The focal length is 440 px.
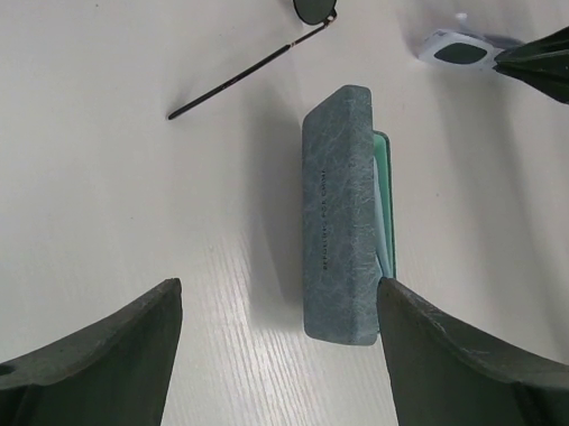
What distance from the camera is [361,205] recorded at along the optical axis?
0.259 meters

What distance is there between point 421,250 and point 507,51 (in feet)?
0.688

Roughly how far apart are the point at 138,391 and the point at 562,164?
0.529 m

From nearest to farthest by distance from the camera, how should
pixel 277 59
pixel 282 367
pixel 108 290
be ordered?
1. pixel 108 290
2. pixel 282 367
3. pixel 277 59

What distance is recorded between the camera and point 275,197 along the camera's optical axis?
32.8cm

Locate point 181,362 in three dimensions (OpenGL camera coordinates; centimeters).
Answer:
(-6.6, -9.6, -27.6)

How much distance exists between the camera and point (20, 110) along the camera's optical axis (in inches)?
10.37

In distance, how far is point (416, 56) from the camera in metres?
0.418

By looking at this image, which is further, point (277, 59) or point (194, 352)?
point (277, 59)

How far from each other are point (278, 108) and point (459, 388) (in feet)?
0.945

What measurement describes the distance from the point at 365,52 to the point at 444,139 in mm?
111

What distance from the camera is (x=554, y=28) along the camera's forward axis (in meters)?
0.529

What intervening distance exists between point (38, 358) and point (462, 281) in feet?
1.244

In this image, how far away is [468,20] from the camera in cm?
46.1

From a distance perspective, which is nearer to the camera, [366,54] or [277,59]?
[277,59]

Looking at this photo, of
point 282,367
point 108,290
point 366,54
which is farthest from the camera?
point 366,54

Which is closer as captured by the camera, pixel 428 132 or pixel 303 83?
pixel 303 83

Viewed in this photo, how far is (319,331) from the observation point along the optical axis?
0.910 feet

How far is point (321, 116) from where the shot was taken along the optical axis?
0.978 feet

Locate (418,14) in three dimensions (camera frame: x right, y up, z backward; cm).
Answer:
(12.8, 19.1, -42.9)

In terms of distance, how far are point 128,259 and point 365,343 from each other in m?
0.154

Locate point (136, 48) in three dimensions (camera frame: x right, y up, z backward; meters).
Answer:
(-0.100, 0.111, -0.302)

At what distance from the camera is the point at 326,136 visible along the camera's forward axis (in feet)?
0.954
